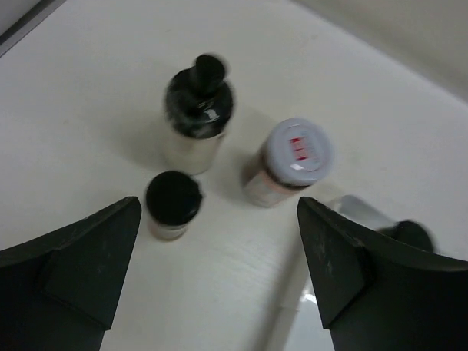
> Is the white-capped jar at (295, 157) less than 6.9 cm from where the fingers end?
No
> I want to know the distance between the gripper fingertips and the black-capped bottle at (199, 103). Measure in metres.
0.106 m
